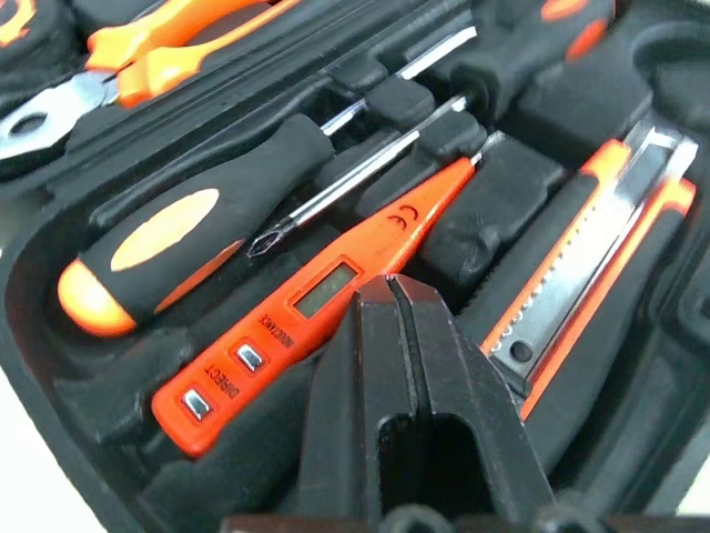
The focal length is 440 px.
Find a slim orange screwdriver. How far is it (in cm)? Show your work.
Location: (323, 298)
Endpoints: (168, 433), (469, 159)
Size in pixels = √((469 - 168)² + (433 - 159)²) = 407 px
Real size ≈ 10.0 cm
Distance from the camera = focal length · real size / size in pixels = 440 · 10.0 / 407 = 10.8 cm
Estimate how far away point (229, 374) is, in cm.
9.0
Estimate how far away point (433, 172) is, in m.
0.124
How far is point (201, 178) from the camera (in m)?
0.113
